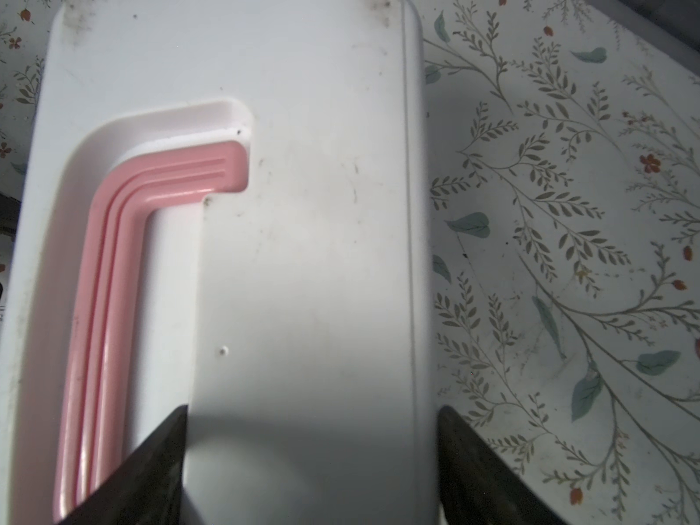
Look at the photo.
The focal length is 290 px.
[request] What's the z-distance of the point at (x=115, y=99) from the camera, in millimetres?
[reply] Around 90 mm.
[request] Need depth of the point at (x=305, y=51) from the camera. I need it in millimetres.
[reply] Around 95 mm.
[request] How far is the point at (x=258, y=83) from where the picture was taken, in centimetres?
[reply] Around 9.3 cm.
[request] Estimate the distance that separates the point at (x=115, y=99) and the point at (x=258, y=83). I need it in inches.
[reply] Around 2.0 in.
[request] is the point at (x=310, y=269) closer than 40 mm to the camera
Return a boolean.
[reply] False
